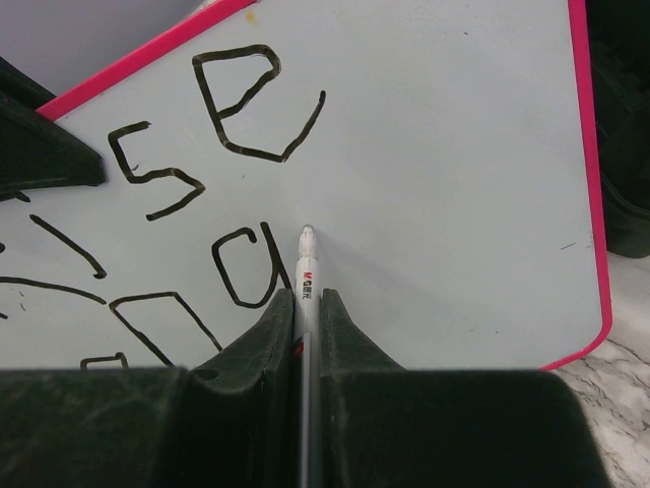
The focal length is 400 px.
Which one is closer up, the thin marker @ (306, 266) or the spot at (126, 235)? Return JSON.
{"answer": "thin marker @ (306, 266)"}
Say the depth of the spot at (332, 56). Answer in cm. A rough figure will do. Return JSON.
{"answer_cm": 16}
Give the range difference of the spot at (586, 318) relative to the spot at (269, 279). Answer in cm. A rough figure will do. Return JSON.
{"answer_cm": 5}
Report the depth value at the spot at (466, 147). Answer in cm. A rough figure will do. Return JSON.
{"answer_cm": 18}
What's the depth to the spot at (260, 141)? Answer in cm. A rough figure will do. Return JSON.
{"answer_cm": 17}
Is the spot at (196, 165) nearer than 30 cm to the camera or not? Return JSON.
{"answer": true}
